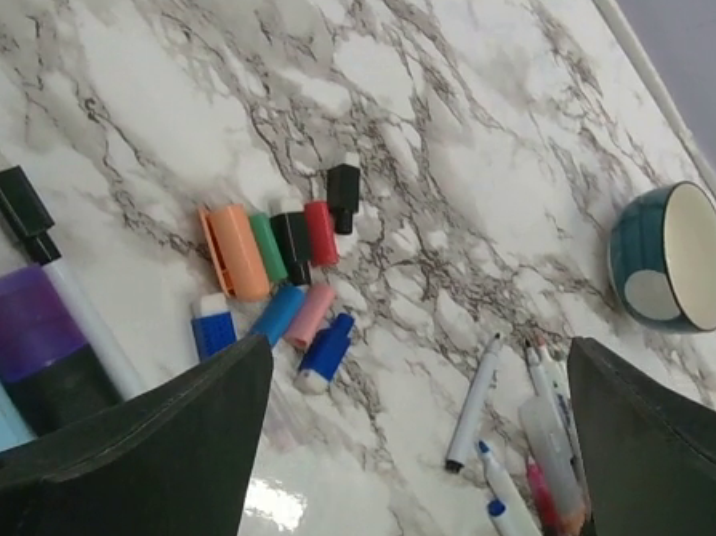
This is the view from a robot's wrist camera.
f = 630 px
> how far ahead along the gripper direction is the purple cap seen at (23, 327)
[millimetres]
34 mm.
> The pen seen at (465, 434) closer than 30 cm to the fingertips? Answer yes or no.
Yes.
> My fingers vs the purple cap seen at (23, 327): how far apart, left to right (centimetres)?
13.0 cm left.
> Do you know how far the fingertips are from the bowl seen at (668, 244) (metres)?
0.348 m.
